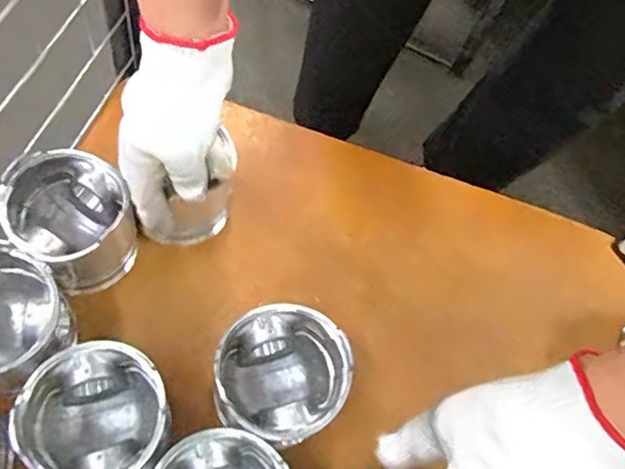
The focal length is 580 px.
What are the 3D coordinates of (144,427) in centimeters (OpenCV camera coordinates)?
(-11.8, 13.5, 40.1)

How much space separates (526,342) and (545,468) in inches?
7.90

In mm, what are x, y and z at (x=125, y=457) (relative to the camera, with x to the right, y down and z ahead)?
(-116, 137, 351)

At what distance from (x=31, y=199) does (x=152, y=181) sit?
5.12 inches

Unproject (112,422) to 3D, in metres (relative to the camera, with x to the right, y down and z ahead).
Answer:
(-0.143, 0.134, 0.405)

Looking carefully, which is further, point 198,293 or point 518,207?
point 518,207

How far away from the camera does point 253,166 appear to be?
1.737ft

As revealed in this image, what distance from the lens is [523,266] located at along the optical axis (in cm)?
52.5

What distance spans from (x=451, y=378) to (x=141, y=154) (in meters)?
0.300

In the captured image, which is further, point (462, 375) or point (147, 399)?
point (462, 375)

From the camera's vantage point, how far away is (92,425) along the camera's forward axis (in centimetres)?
40.3

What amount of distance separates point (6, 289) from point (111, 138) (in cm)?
18.1

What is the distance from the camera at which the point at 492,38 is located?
0.919 metres

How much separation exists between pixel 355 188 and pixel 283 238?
89 mm

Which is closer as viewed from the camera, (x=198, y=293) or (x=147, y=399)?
(x=147, y=399)

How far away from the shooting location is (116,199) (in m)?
0.434

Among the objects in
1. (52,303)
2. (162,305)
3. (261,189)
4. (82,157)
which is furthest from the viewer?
(261,189)

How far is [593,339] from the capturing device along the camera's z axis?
19.78 inches

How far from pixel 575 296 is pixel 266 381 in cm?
27.0

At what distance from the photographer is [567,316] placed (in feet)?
1.642

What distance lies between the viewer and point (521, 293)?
1.687 ft

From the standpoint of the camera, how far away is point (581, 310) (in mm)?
499

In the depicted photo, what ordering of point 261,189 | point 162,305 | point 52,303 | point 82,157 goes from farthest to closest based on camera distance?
point 261,189, point 162,305, point 82,157, point 52,303
